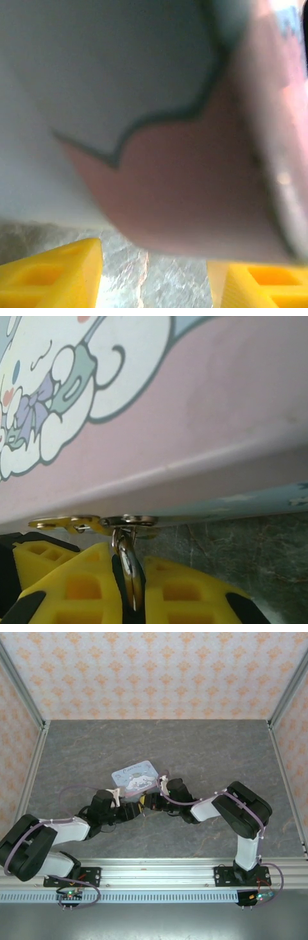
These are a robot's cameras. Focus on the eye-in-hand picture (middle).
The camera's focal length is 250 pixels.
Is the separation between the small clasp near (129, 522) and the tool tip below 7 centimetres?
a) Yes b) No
a
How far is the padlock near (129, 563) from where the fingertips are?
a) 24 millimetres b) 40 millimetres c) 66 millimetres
a
